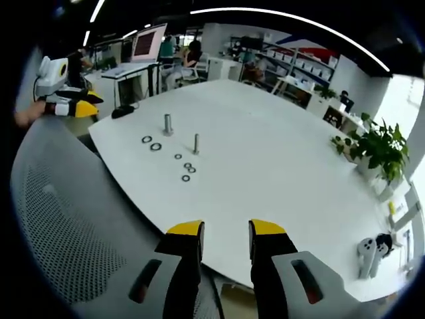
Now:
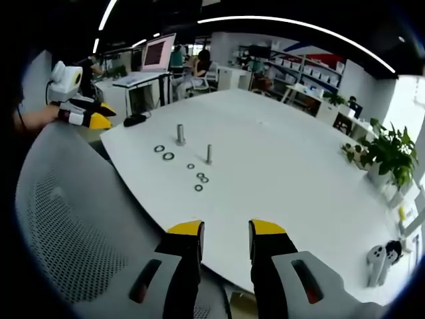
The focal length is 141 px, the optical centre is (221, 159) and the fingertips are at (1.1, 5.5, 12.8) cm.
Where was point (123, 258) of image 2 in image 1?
[115, 254]
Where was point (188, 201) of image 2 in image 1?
[176, 192]
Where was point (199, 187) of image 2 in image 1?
[186, 177]
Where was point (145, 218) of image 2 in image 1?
[134, 212]
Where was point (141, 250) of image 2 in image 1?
[132, 245]
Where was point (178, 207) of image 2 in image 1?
[165, 198]
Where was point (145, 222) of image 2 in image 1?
[134, 215]
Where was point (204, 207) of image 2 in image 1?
[191, 198]
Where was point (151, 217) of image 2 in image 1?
[139, 211]
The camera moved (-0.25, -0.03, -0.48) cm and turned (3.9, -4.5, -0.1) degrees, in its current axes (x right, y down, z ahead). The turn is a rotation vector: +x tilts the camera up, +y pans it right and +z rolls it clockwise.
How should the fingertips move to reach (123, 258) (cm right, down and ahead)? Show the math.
Same point in image 1: (115, 254)
Lens distortion: too large to triangulate
Depth ≈ 16.6 cm
Right of the camera ≈ -18.7 cm
Down from the camera ≈ 18.9 cm
From the fingertips = (right, down, depth) - fingertips = (-18.7, 18.9, 16.6) - (1.1, 5.5, 12.8) = (-19.8, 13.4, 3.8) cm
Would closing now pinch that exact spot? no
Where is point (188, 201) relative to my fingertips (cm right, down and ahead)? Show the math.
Same point in image 1: (176, 192)
Lens distortion: small
Corrected for the turn = (176, 192) rotated by (-3.9, 4.5, 0.1) degrees = (187, 201)
Parallax in x = 187 - 188 = -1 px, too small to triangulate
Depth ≈ 29.3 cm
Right of the camera ≈ -7.1 cm
Down from the camera ≈ 9.2 cm
From the fingertips = (right, down, depth) - fingertips = (-7.1, 9.2, 29.3) - (1.1, 5.5, 12.8) = (-8.2, 3.7, 16.5) cm
Would closing now pinch that exact spot? no
